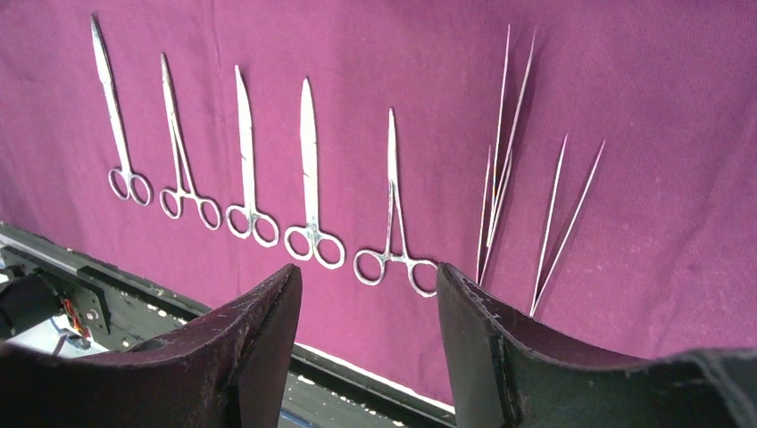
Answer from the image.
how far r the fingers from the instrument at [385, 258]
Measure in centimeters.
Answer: 12.0
